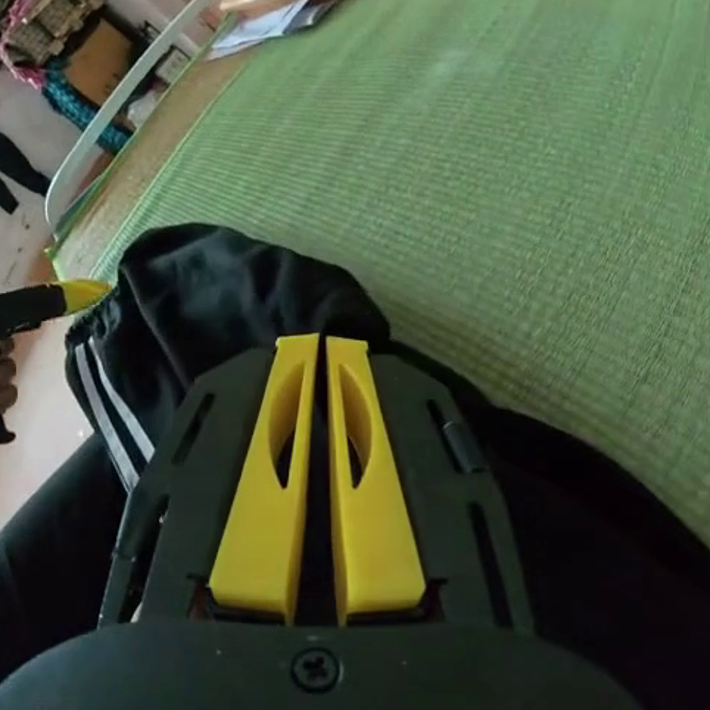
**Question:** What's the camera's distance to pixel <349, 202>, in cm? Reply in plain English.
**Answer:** Close to 32.3 cm.

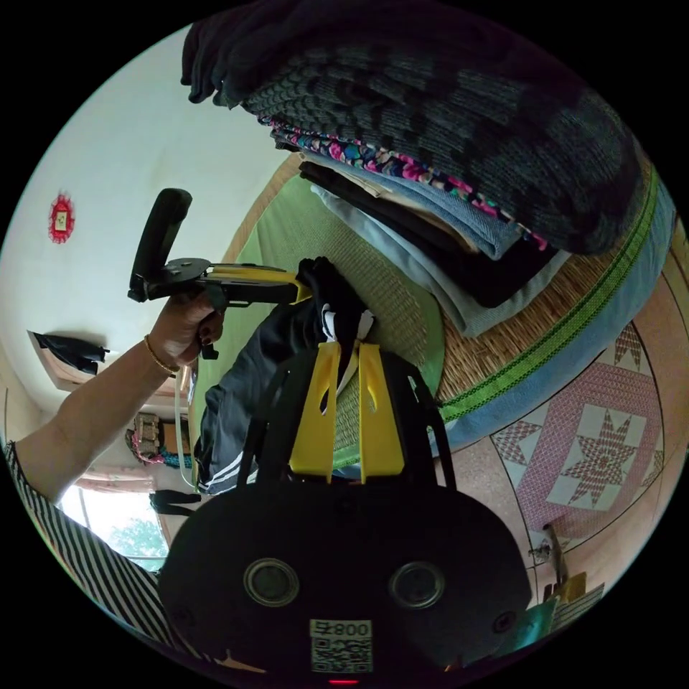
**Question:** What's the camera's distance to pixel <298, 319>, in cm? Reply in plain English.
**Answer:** Close to 24.5 cm.

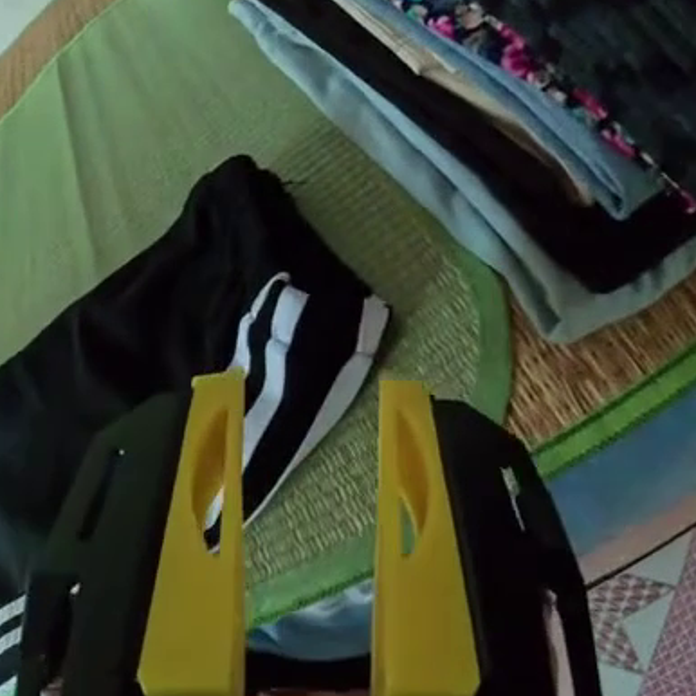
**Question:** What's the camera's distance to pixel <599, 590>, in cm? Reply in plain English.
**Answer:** Close to 59.7 cm.

